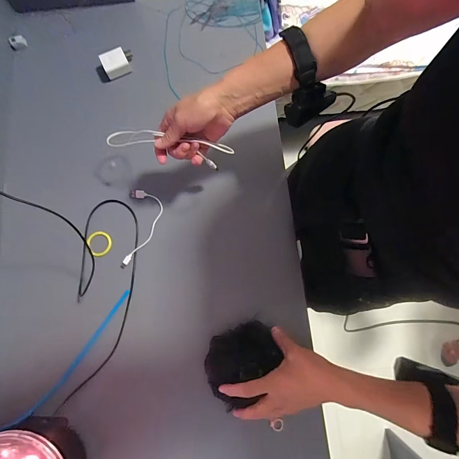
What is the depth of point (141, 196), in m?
0.480
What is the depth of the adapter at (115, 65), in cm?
53.0
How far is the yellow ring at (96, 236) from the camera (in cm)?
47.7
